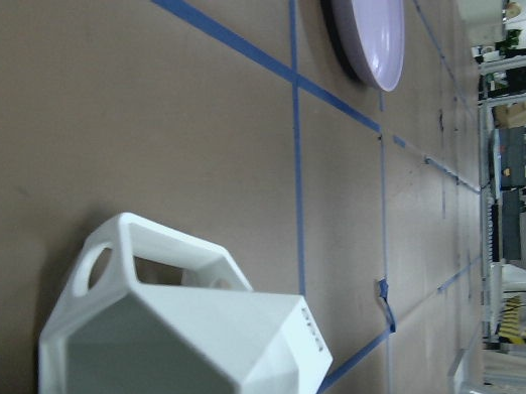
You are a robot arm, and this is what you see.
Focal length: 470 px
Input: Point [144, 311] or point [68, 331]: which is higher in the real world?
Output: point [144, 311]
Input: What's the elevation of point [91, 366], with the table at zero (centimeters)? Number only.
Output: 2.2
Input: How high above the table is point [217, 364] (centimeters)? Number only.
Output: 7.0
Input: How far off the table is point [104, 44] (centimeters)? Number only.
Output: 0.0
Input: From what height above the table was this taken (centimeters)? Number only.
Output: 14.1
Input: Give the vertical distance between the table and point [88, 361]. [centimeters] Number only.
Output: 2.1
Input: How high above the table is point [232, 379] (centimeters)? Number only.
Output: 7.5
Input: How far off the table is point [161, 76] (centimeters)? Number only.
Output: 0.0
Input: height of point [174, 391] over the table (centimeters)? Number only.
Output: 5.5
